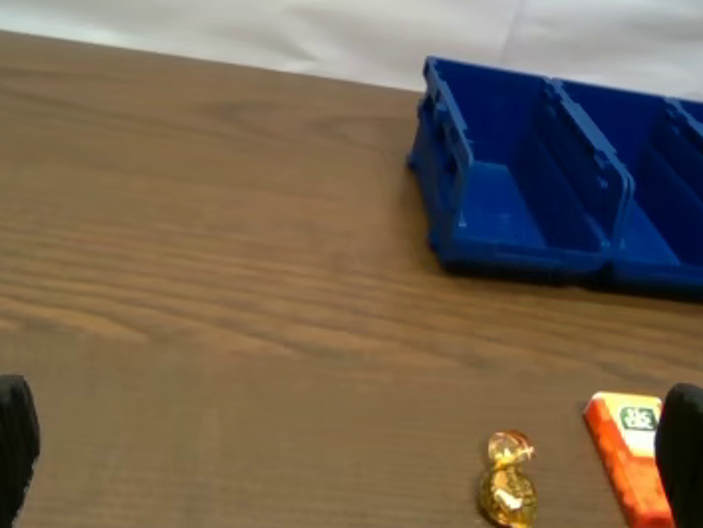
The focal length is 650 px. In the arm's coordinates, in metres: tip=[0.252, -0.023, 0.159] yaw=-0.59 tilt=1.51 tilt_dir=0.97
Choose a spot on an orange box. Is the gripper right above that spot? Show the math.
Orange box: pixel (622, 413)
Spot straight below the gripper: below the picture
Error right in the picture ≈ 0.161 m
Error up in the picture ≈ 0.156 m
Picture right, in the arm's axes = (cos(yaw), sin(yaw)) = (cos(-0.59), sin(-0.59)) = (0.831, -0.556)
Picture up, in the arm's axes = (-sin(yaw), cos(yaw)) = (0.556, 0.831)
Move = error right × picture right + error up × picture up = 0.161 × (0.831, -0.556) + 0.156 × (0.556, 0.831) = (0.221, 0.040) m
Target = tip + move = (0.252, -0.023) + (0.221, 0.040) = (0.473, 0.017) m
Length of the move = √(0.221² + 0.040²) = 0.225 m
Lined up (within 0.02 m)? 0.225 ≥ 0.02, so no
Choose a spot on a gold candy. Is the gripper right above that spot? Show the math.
Gold candy: pixel (509, 497)
Spot straight below the gripper: below the picture
Error right in the picture ≈ 0.094 m
Error up in the picture ≈ 0.100 m
Picture right, in the arm's axes = (cos(yaw), sin(yaw)) = (cos(-0.59), sin(-0.59)) = (0.831, -0.556)
Picture up, in the arm's axes = (-sin(yaw), cos(yaw)) = (0.556, 0.831)
Move = error right × picture right + error up × picture up = 0.094 × (0.831, -0.556) + 0.100 × (0.556, 0.831) = (0.134, 0.031) m
Target = tip + move = (0.252, -0.023) + (0.134, 0.031) = (0.386, 0.008) m
Length of the move = √(0.134² + 0.031²) = 0.138 m
Lined up (within 0.02 m)? 0.138 ≥ 0.02, so no
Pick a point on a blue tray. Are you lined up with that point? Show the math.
Blue tray: pixel (606, 185)
Spot straight below the gripper: below the picture
Error right in the picture ≈ 0.164 m
Error up in the picture ≈ 0.275 m
Picture right, in the arm's axes = (cos(yaw), sin(yaw)) = (cos(-0.59), sin(-0.59)) = (0.831, -0.556)
Picture up, in the arm's axes = (-sin(yaw), cos(yaw)) = (0.556, 0.831)
Move = error right × picture right + error up × picture up = 0.164 × (0.831, -0.556) + 0.275 × (0.556, 0.831) = (0.289, 0.137) m
Target = tip + move = (0.252, -0.023) + (0.289, 0.137) = (0.541, 0.114) m
Length of the move = √(0.289² + 0.137²) = 0.320 m
Lined up (within 0.02 m)? 0.320 ≥ 0.02, so no
